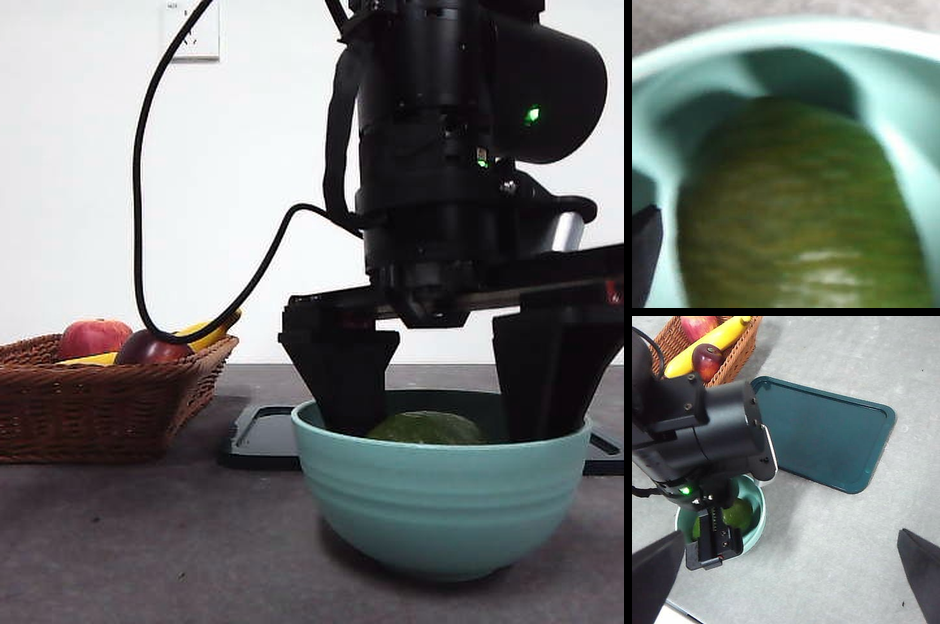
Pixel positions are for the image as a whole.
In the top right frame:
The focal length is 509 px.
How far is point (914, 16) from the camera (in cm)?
13.2
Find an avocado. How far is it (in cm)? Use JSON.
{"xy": [802, 246], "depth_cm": 9.3}
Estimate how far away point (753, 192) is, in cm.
9.5
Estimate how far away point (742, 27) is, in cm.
12.5
